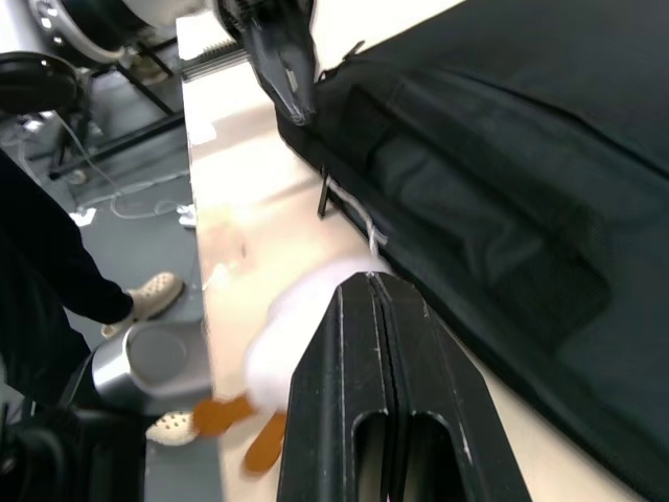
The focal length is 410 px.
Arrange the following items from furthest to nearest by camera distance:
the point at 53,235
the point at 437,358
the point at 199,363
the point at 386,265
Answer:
1. the point at 53,235
2. the point at 199,363
3. the point at 386,265
4. the point at 437,358

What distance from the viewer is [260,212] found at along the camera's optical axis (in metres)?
0.298

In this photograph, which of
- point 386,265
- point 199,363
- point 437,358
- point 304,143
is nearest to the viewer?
point 437,358

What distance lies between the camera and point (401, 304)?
7.6cm

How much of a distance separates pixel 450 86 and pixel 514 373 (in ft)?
0.537

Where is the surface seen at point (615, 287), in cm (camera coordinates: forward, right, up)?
(16.3, 11.3, -1.5)

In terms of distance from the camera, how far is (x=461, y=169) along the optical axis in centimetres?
21.5

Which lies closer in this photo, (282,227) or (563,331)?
(563,331)

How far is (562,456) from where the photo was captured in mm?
153

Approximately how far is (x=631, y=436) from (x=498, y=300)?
66 millimetres

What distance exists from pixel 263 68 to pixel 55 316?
840 millimetres

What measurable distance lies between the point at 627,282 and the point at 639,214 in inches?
1.23

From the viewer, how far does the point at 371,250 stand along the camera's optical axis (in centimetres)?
23.5

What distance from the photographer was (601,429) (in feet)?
0.482

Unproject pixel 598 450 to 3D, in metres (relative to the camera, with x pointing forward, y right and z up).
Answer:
(0.145, 0.095, -0.072)

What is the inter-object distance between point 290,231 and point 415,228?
0.097 metres

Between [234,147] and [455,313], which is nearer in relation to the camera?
[455,313]

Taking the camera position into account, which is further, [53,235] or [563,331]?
[53,235]

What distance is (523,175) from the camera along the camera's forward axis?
0.195 m

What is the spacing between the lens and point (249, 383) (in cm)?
17.5

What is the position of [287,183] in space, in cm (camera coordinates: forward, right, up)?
(30.8, -3.5, 4.9)

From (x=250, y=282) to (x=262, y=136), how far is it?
0.492 ft

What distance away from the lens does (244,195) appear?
31.5 cm
